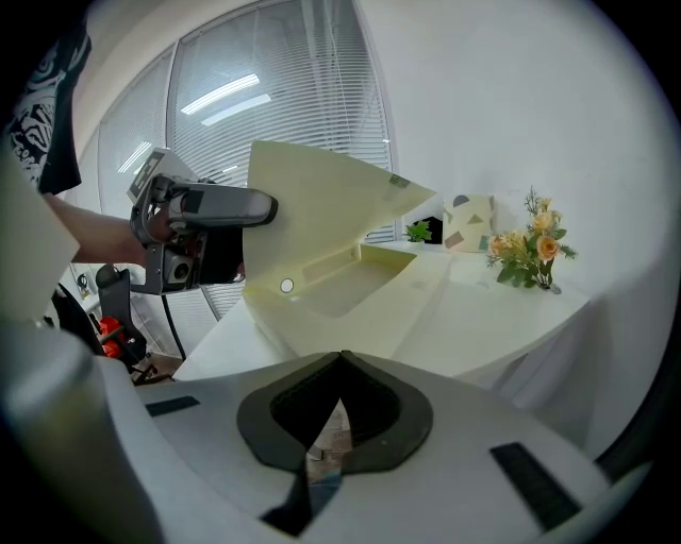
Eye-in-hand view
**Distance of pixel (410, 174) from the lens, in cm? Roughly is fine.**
57 cm.

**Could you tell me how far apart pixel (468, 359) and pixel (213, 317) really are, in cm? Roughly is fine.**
115 cm.

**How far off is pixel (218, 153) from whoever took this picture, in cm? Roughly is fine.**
51 cm.

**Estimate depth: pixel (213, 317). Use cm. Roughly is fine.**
80 cm.

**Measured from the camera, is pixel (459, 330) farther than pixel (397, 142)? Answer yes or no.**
No.

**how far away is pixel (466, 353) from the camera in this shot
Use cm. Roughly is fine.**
15 cm.

